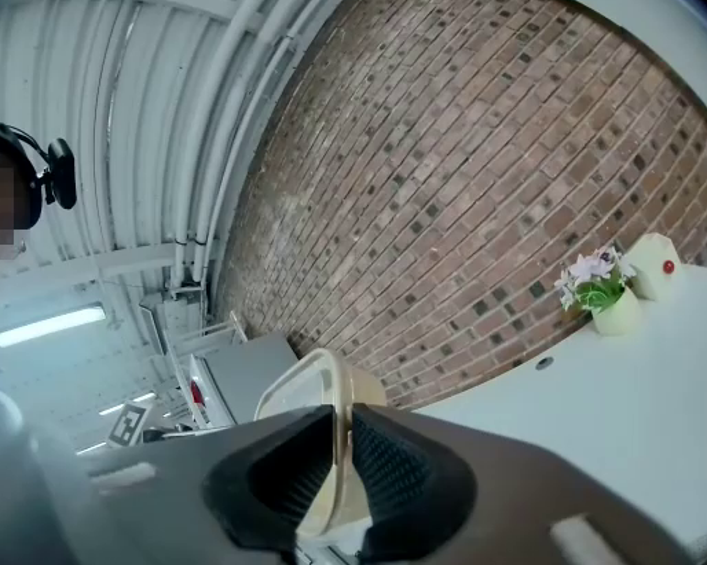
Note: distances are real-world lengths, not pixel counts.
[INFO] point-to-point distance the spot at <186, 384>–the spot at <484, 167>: 195.3 centimetres
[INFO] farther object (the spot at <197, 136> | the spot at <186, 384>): the spot at <186, 384>
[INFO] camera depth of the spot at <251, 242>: 144.3 centimetres
